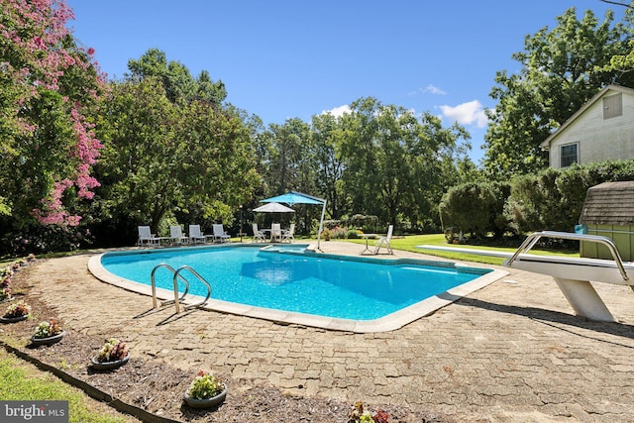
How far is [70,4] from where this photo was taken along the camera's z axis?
1032cm

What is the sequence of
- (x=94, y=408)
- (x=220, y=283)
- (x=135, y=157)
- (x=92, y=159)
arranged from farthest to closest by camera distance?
(x=135, y=157) > (x=92, y=159) > (x=220, y=283) > (x=94, y=408)

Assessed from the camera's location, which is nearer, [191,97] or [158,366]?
[158,366]

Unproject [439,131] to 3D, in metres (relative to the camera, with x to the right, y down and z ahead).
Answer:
(10.65, -6.98, 29.88)

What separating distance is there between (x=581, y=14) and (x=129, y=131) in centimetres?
2900

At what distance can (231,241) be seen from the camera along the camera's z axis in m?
21.2

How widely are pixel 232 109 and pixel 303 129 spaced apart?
9.75m

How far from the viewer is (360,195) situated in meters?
30.6

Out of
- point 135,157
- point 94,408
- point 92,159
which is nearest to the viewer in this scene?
point 94,408

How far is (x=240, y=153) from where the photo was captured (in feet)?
67.6

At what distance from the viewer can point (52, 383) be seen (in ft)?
10.4

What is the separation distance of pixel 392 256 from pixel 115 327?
31.2 feet

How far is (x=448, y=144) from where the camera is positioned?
30.3 meters

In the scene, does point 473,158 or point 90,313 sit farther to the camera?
point 473,158

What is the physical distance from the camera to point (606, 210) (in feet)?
31.5

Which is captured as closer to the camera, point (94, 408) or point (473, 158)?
point (94, 408)

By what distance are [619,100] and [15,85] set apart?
2162 centimetres

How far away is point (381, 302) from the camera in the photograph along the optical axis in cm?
752

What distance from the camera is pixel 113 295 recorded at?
652cm

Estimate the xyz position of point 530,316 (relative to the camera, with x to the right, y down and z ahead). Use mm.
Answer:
(3117, 1533, 5012)

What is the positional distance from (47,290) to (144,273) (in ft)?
12.9

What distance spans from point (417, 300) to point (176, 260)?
400 inches

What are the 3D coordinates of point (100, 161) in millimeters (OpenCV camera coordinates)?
(-9734, -2227, 15438)
